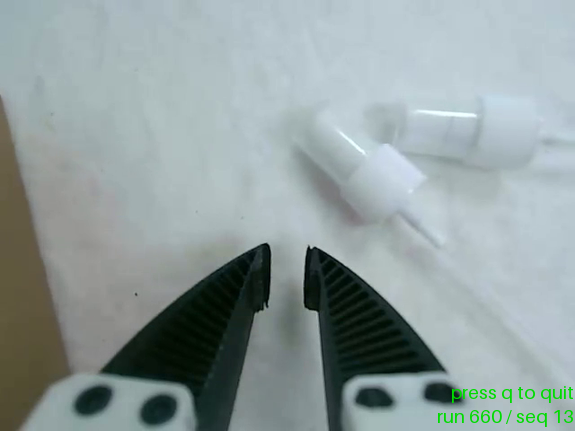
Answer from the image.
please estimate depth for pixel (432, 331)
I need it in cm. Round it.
Approximately 14 cm.

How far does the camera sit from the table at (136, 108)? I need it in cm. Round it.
Looks like 16 cm.

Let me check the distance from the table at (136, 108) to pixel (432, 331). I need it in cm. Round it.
My estimate is 14 cm.

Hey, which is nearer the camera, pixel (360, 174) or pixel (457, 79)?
Pixel (360, 174) is nearer the lens.

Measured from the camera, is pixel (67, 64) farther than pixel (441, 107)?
yes

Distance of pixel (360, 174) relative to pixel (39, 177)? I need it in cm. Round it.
Just about 12 cm.

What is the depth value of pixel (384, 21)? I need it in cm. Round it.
About 16 cm.

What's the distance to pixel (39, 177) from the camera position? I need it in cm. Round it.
Looks like 16 cm.

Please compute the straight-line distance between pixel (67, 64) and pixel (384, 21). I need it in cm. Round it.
~13 cm

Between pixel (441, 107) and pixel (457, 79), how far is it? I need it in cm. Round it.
They're about 3 cm apart.

